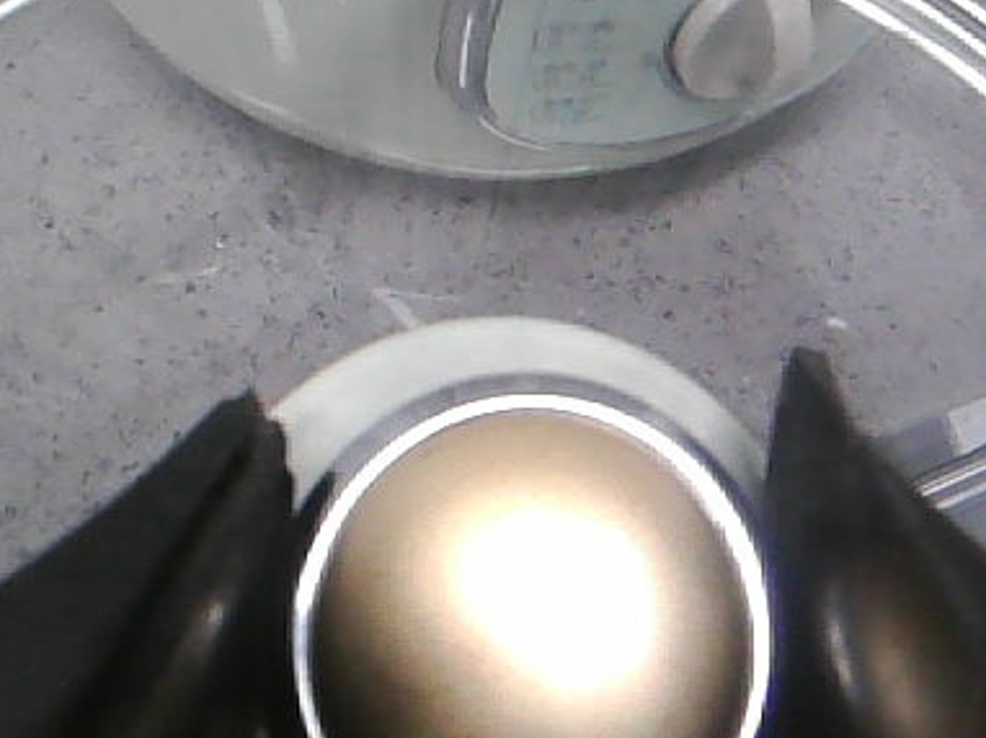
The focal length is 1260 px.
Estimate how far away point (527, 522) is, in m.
0.10
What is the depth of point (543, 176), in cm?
31.0
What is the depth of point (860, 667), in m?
0.09
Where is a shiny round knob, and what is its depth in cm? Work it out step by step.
Pixel: (533, 620)
Edge pixels: (294, 664), (765, 603)
Span in the image = √((765 − 294)² + (664 − 603)²) = 475 px
Actual span ≈ 3.8 cm
Depth = focal length × actual span ÷ span in the image = 1260 × 3.8 ÷ 475 = 10.1 cm
